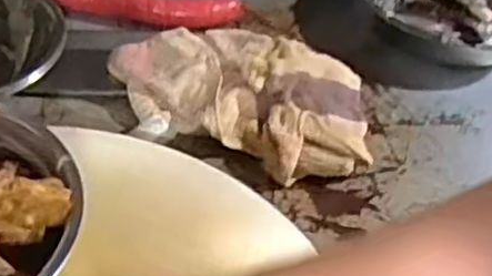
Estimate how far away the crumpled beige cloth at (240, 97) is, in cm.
67.7
